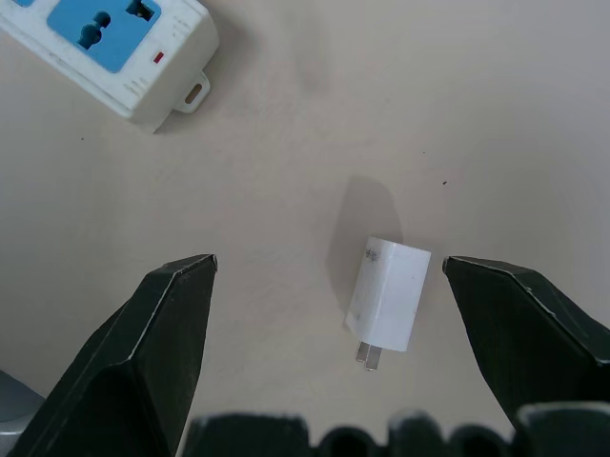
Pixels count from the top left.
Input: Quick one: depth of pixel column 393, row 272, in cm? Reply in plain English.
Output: The depth of pixel column 393, row 272 is 18 cm.
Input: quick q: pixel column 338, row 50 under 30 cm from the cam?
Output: yes
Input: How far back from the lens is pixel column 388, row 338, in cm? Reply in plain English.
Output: Pixel column 388, row 338 has a depth from the camera of 18 cm.
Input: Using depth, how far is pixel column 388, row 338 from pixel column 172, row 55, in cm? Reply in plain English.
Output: Measured point to point, pixel column 388, row 338 and pixel column 172, row 55 are 16 cm apart.
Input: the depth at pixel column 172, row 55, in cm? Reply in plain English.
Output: Pixel column 172, row 55 has a depth from the camera of 15 cm.
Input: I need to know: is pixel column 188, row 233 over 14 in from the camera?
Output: no
